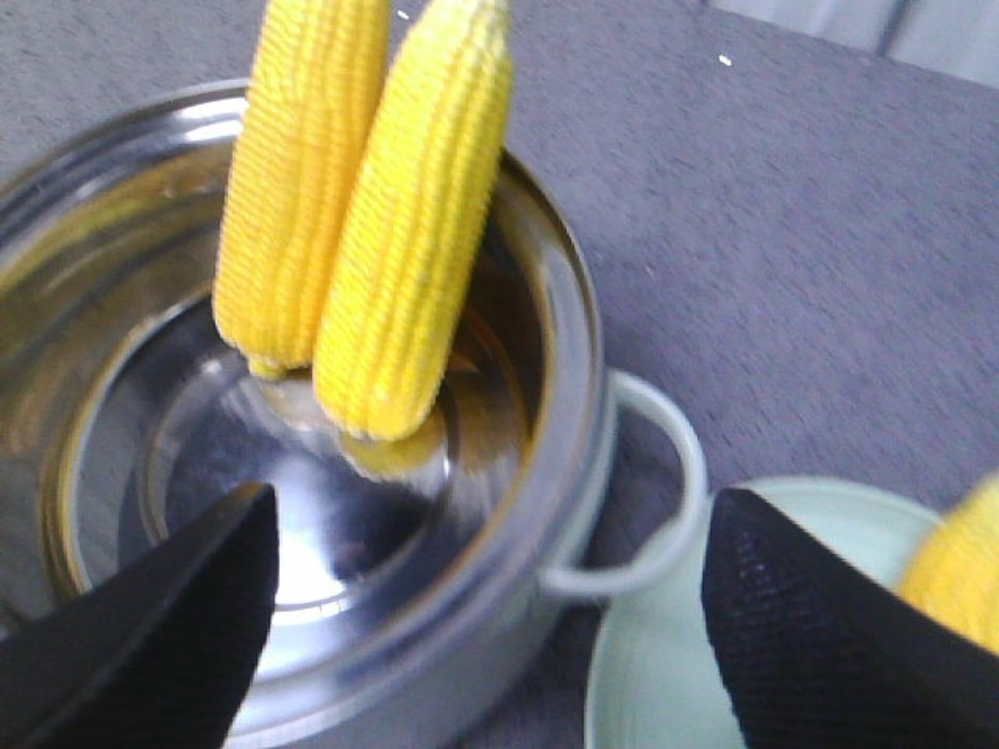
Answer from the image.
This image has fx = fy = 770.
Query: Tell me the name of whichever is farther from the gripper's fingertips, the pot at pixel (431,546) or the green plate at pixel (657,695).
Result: the green plate
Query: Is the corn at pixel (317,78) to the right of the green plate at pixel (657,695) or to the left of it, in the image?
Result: left
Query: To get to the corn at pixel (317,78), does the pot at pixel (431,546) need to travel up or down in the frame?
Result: up
